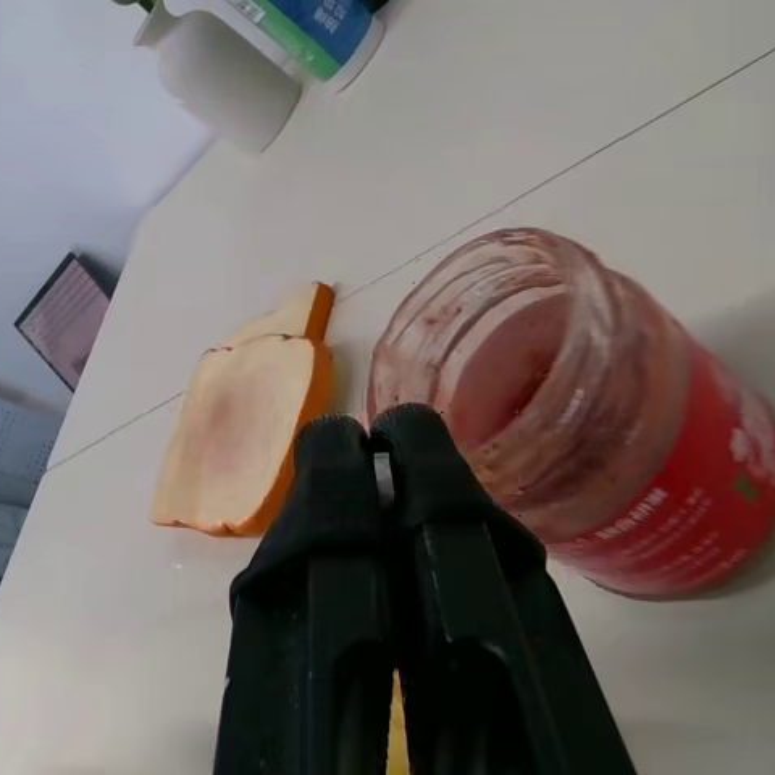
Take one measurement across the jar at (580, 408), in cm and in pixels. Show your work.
Physical size ≈ 8.9 cm
Opposite edges: (420, 283), (758, 547)
Apparent size = √((758 − 420)² + (547 − 283)²) = 429 px
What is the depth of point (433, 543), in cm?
6.5
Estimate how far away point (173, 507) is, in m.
0.357
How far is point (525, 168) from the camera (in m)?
0.267
